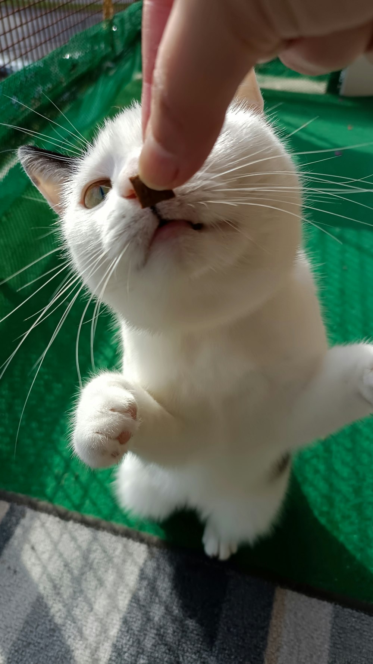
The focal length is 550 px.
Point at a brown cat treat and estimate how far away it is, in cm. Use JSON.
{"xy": [149, 193], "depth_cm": 17.9}
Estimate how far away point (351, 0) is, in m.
0.15
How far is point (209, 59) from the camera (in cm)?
14.9
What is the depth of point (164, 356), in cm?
25.8
